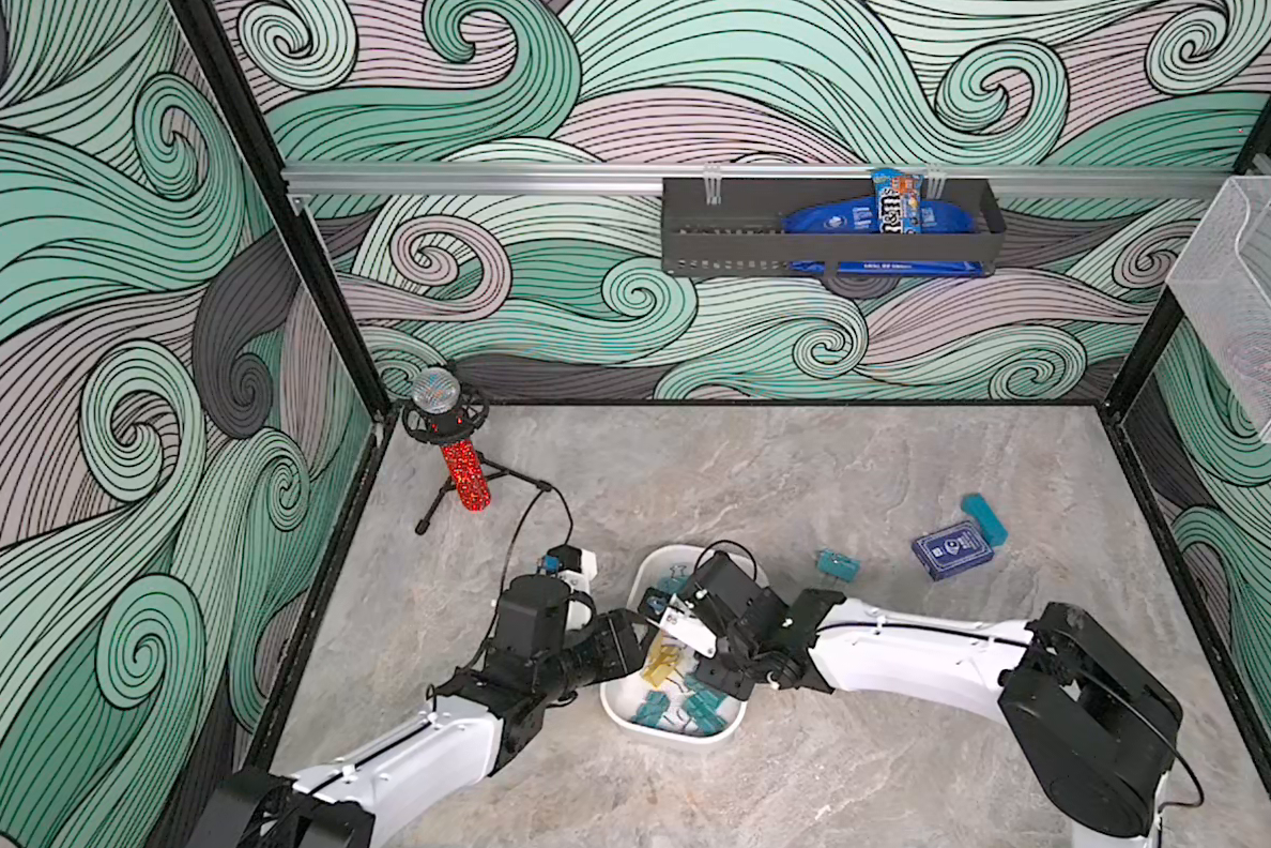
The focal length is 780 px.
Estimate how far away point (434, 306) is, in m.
1.144
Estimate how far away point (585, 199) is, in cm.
101.9
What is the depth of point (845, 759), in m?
0.876
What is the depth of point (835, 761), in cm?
87.5
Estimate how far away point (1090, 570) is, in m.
1.042
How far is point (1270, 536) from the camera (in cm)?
94.7
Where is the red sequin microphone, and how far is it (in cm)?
(443, 412), 87.6 cm
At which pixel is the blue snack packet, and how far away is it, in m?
(898, 193), 0.921 m
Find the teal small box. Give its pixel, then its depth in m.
(992, 528), 1.066 m
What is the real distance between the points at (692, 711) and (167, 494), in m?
0.599
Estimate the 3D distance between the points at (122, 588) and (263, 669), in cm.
26.6
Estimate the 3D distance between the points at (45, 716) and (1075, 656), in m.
0.822
